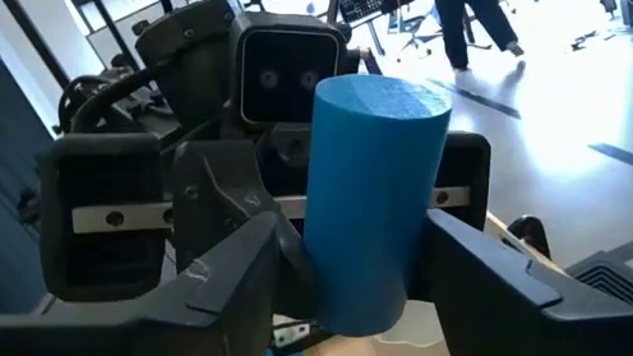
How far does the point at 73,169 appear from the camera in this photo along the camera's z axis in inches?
5.79

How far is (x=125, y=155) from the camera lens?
151mm

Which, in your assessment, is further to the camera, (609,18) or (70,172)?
(609,18)

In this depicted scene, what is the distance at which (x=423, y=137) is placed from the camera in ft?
0.273

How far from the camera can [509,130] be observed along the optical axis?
260.2 cm

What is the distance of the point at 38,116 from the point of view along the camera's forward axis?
3752 mm

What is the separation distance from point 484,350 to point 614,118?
273.3 cm

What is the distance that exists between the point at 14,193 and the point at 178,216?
3830 millimetres

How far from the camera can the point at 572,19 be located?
390.0 cm

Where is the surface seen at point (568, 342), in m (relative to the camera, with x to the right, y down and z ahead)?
(0.033, 0.022, 0.055)

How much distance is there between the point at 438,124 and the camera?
85mm

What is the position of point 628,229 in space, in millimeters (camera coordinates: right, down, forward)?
(1203, 196, 1586)

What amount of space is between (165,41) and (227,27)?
0.034 m

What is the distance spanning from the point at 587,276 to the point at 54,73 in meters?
1.715

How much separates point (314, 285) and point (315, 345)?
52.1cm

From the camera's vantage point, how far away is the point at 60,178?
5.68 inches

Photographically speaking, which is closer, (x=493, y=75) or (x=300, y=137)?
(x=300, y=137)

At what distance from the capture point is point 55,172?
0.143 meters

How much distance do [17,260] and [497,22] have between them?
13.796 feet

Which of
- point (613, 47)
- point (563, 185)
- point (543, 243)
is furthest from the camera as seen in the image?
point (613, 47)

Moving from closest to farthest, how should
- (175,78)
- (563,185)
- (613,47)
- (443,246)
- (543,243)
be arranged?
(443,246) < (175,78) < (543,243) < (563,185) < (613,47)

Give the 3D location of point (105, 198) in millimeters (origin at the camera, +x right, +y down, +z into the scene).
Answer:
(-78, 7, 154)

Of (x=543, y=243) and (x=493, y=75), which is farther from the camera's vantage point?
(x=493, y=75)
